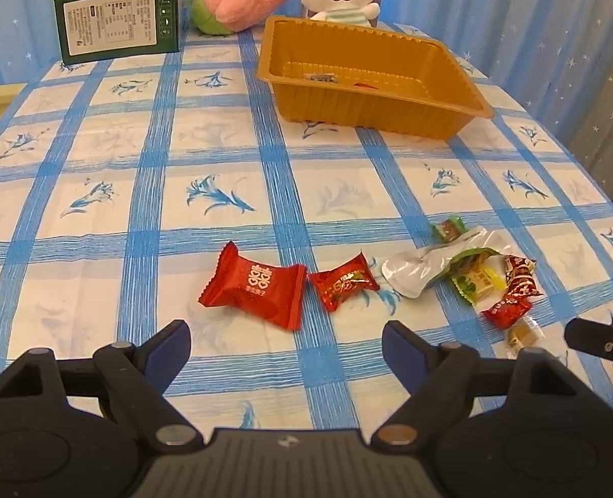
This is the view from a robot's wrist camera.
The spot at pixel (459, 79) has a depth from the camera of 44 cm.
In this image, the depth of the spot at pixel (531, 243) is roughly 34 cm.
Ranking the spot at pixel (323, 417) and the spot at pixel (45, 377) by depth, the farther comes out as the spot at pixel (323, 417).
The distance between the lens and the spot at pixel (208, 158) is 36 cm.
